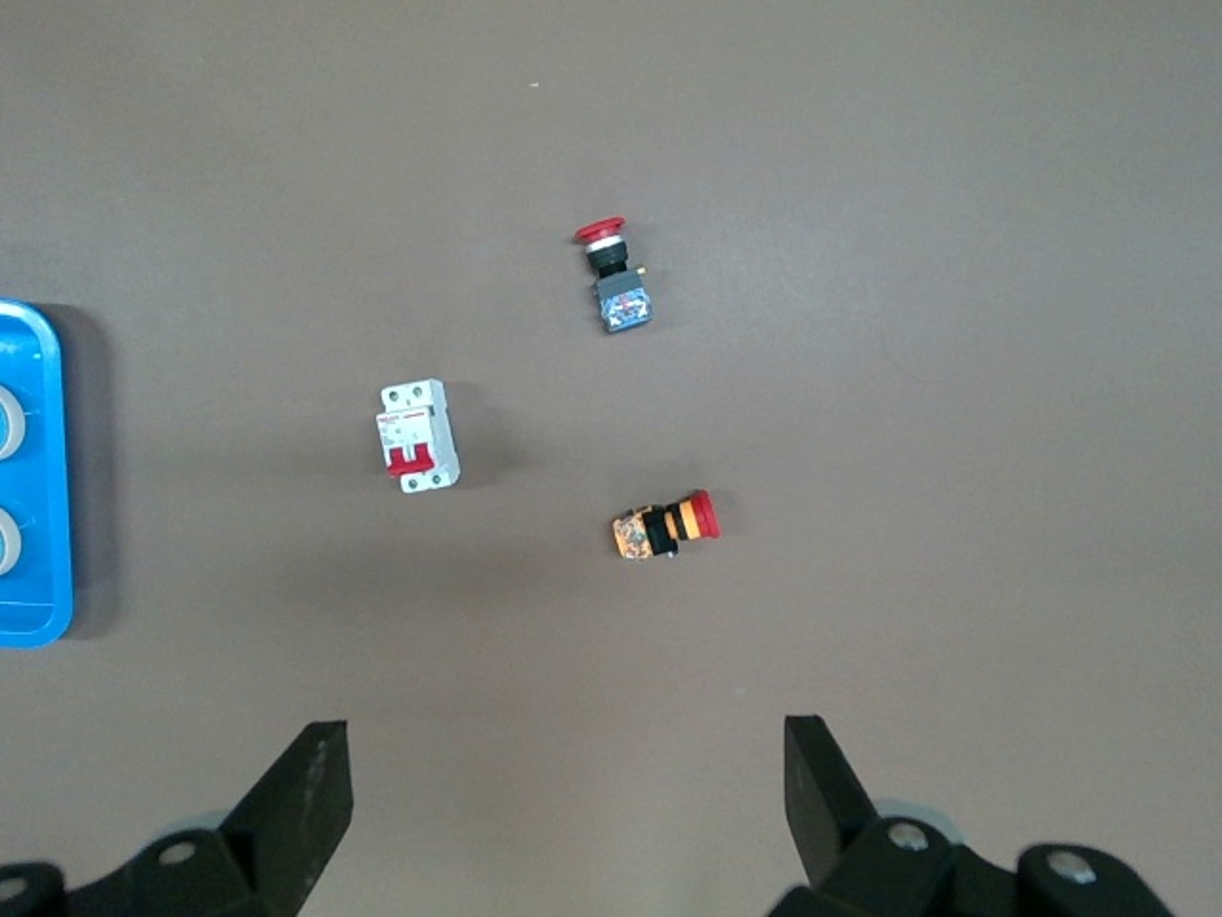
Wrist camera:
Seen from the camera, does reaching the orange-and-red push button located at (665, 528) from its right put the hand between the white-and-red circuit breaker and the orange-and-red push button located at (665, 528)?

no

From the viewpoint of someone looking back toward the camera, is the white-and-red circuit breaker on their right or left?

right

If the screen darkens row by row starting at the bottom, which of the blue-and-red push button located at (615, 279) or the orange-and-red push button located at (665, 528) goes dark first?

the orange-and-red push button

